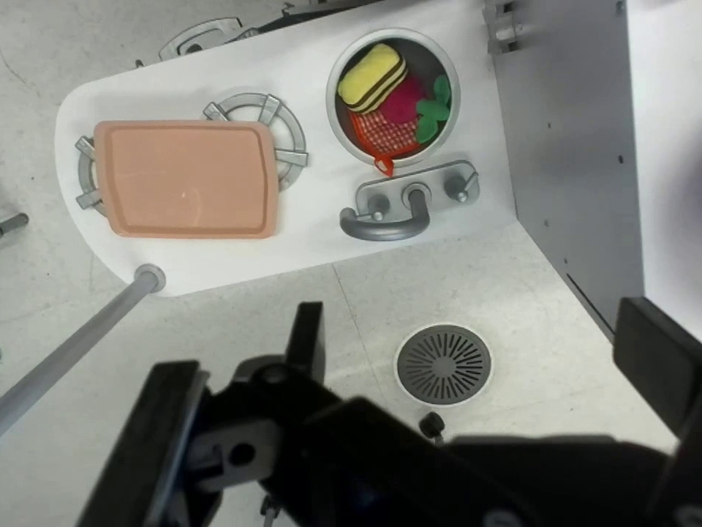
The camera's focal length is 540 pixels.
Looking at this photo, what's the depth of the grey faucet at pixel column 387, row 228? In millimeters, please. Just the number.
561
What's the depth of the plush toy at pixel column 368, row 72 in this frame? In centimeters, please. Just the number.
64.2
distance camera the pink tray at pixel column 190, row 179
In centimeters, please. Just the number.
69.0
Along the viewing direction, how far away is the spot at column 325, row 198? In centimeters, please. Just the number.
70.7
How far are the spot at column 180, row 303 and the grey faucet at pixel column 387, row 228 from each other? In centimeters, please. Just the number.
88.1
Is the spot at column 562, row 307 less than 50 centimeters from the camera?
No
